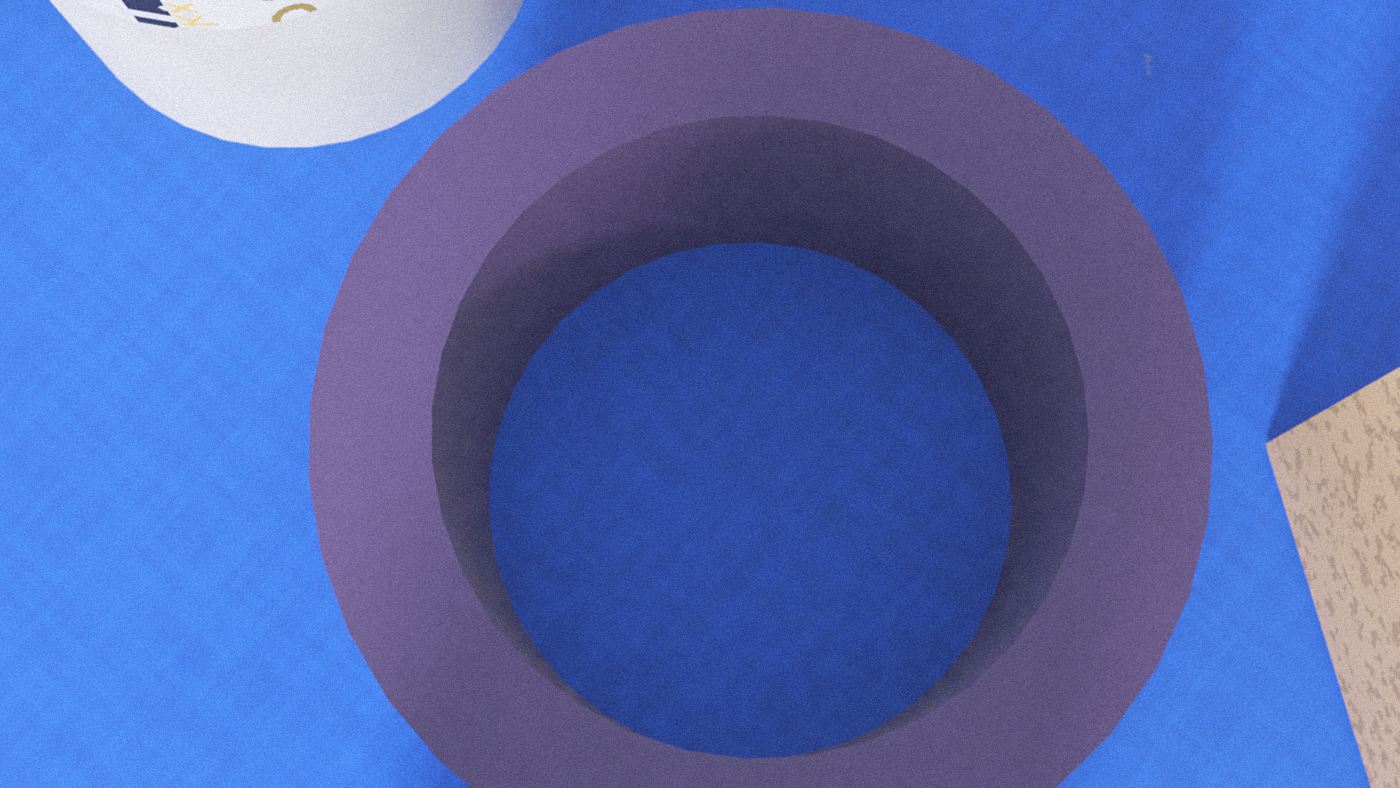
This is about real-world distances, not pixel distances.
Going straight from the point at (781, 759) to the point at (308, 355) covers 10.2 cm.
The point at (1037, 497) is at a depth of 20.8 cm.
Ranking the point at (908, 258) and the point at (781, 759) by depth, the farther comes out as the point at (908, 258).
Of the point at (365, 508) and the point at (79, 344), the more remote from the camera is the point at (79, 344).
